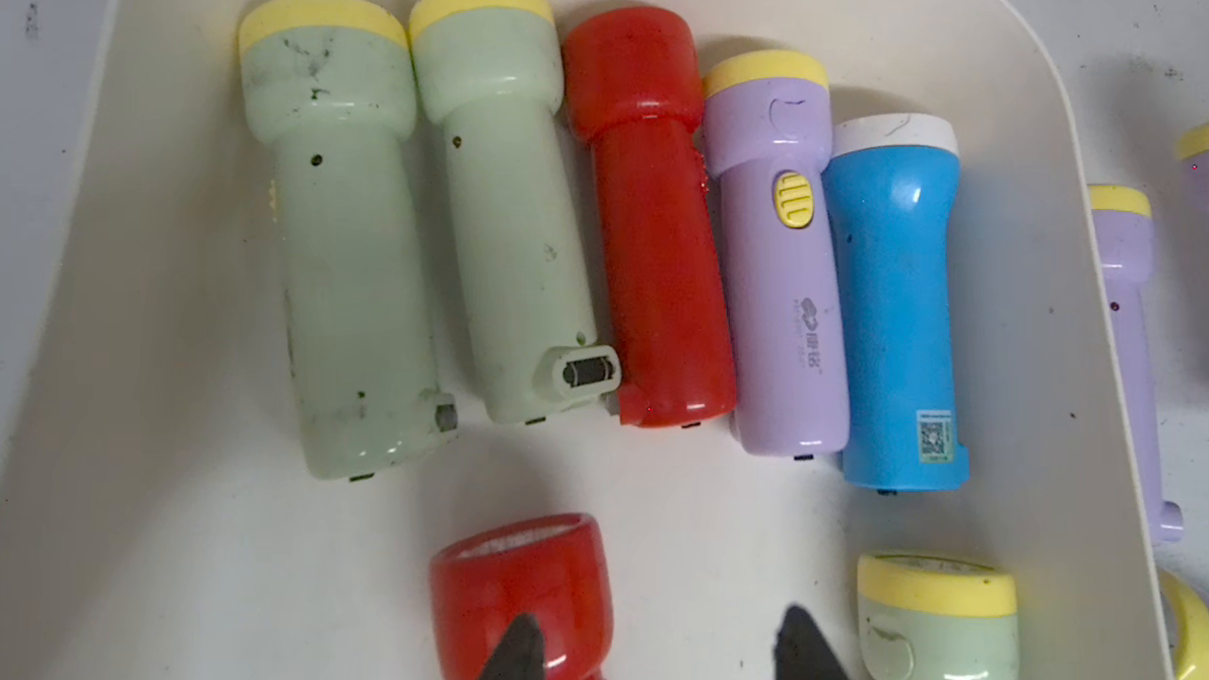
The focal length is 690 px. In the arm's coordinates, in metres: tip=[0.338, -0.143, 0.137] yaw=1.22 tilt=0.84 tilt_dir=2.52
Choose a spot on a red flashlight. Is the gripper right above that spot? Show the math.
Red flashlight: at (630, 49)
Going straight down, the gripper lands at: (563, 576)
Gap right in the picture ~ 0.015 m
Gap up in the picture ~ 0.140 m
Picture right, in the arm's axes = (cos(yaw), sin(yaw)) = (cos(1.22), sin(1.22)) = (0.344, 0.939)
Picture up, in the arm's axes = (-sin(yaw), cos(yaw)) = (-0.939, 0.344)
Move = gap right * picture right + gap up * picture up = 0.015 * (0.344, 0.939) + 0.140 * (-0.939, 0.344) = (-0.126, 0.062) m
New position = tip + move = (0.338, -0.143) + (-0.126, 0.062) = (0.212, -0.081) m
Distance to move = sqrt((-0.126)**2 + 0.062**2) = 0.140 m
Lined up (within 0.02 m)? 0.140 >= 0.02, so no
